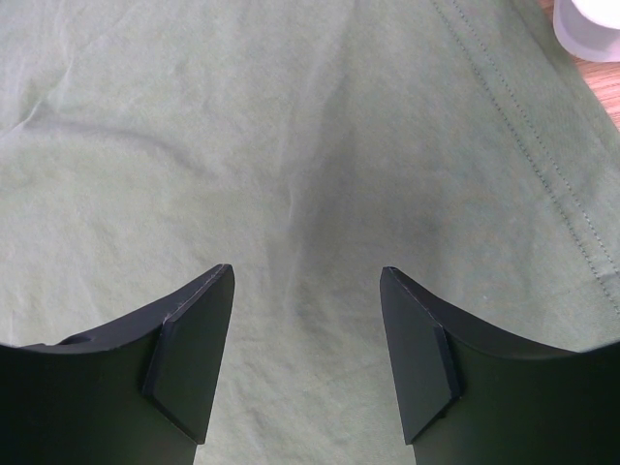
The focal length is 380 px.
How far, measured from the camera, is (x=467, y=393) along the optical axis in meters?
0.068

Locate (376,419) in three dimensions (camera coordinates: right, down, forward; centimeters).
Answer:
(3.0, 8.8, 17.7)

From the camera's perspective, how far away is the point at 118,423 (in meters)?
0.067

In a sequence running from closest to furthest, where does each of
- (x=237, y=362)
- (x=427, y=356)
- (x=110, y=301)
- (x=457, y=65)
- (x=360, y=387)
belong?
(x=427, y=356)
(x=457, y=65)
(x=360, y=387)
(x=237, y=362)
(x=110, y=301)

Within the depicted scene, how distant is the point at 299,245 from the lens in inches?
7.33

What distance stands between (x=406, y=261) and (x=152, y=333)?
0.385ft

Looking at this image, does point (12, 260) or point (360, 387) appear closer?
point (360, 387)

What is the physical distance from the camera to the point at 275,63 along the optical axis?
0.611 ft

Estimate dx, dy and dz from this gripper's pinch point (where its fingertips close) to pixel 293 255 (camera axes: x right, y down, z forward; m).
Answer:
(-0.006, -0.007, 0.038)

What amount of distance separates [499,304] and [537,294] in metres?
0.015

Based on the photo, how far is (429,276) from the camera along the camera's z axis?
0.546 ft

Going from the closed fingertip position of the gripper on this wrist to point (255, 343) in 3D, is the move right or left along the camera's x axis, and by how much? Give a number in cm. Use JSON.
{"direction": "left", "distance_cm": 2.6}

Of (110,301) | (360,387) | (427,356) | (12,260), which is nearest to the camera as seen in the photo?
(427,356)

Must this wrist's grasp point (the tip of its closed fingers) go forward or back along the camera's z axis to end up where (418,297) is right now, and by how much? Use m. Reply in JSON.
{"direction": "back", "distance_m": 0.040}

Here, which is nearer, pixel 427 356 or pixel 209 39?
pixel 427 356

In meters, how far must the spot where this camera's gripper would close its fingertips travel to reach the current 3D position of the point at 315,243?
0.037

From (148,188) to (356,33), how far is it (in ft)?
0.454

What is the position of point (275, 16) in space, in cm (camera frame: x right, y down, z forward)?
(-1.8, -10.6, 18.5)

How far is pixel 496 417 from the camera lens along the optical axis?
0.061m

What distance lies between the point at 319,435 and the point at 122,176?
0.180m

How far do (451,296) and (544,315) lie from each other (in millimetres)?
36

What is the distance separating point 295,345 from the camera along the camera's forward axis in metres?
0.189

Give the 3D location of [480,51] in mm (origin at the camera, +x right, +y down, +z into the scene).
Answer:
(70, -75, 155)

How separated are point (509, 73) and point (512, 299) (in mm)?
93

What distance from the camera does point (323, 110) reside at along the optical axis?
7.05 inches

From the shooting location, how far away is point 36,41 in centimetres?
24.0
